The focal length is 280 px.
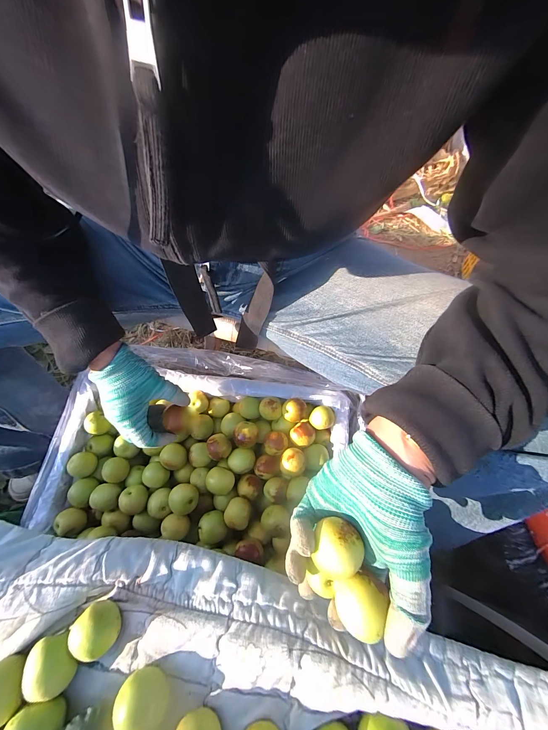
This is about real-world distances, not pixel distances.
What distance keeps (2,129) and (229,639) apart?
0.371 meters

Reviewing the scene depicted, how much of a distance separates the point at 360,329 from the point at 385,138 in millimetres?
184

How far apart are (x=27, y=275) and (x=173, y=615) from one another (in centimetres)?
32.8

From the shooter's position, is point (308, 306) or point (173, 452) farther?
point (173, 452)

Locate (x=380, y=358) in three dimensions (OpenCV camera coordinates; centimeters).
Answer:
(11.1, -0.7, 28.5)

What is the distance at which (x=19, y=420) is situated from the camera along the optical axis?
1.372 feet

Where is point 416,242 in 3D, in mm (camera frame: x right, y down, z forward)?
(441, -381, 853)

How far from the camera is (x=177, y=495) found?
38.4 centimetres

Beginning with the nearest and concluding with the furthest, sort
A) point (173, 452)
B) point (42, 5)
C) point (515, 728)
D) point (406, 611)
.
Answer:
1. point (42, 5)
2. point (406, 611)
3. point (515, 728)
4. point (173, 452)

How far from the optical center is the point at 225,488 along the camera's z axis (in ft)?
1.275

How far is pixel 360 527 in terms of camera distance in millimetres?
201

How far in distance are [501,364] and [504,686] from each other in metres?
0.246

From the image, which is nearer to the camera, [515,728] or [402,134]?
[402,134]

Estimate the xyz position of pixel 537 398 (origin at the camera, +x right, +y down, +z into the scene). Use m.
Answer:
(0.168, 0.021, 0.175)

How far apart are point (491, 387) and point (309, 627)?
0.239m

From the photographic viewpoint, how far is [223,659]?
21.7 centimetres

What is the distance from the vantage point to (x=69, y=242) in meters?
0.293

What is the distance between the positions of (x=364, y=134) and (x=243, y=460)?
38.3 cm

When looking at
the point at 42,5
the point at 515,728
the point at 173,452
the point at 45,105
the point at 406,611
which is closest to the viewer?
the point at 42,5

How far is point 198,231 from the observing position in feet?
0.564

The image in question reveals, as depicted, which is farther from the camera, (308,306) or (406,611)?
(308,306)

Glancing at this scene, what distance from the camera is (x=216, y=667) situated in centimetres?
21.7

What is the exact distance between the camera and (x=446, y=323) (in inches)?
8.84
